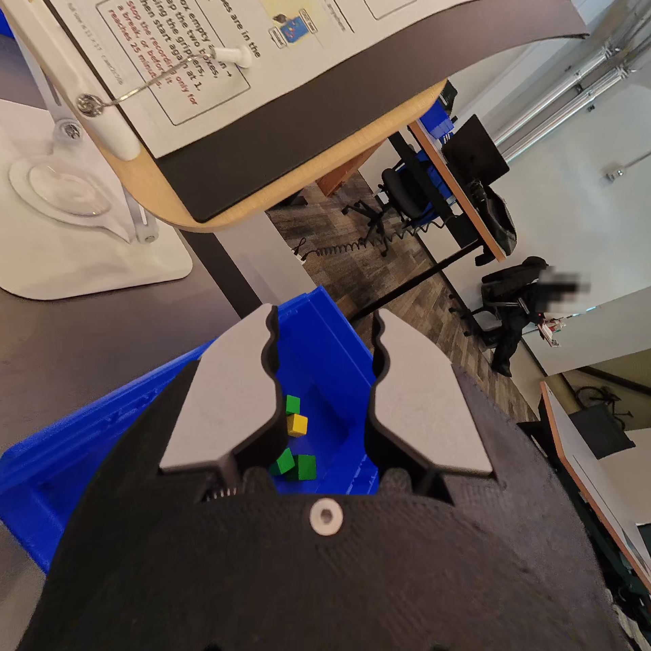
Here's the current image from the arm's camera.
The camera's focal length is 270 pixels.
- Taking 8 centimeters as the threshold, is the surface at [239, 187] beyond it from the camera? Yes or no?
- yes
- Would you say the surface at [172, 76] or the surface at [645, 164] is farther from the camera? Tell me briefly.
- That's the surface at [645, 164].
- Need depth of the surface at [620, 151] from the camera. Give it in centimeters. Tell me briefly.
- It's roughly 293.0 centimeters from the lens.
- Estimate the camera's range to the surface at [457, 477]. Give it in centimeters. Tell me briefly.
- Depth: 6.1 centimeters.
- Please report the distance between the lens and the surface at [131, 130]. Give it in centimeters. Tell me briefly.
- Estimated at 15.7 centimeters.
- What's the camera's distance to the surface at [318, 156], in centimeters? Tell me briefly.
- About 17.3 centimeters from the camera.
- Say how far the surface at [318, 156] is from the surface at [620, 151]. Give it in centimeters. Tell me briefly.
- Best guess: 455.6 centimeters.
